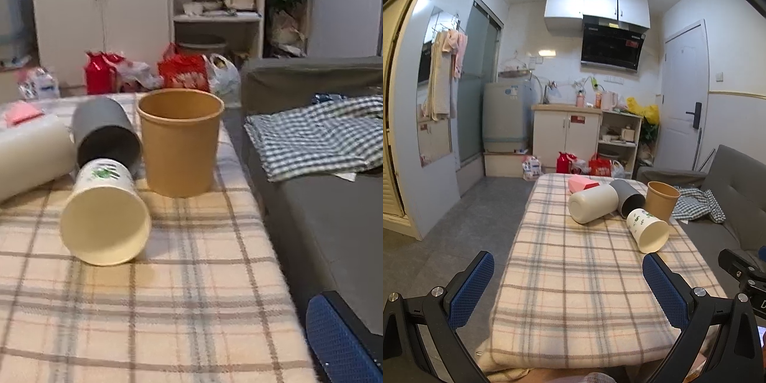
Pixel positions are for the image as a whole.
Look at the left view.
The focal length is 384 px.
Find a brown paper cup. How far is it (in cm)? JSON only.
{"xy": [181, 142], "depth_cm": 35.4}
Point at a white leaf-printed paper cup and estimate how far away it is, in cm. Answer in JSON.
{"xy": [106, 219], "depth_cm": 30.0}
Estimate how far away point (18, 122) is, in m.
0.43
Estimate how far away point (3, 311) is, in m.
0.27
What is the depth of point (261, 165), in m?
0.88
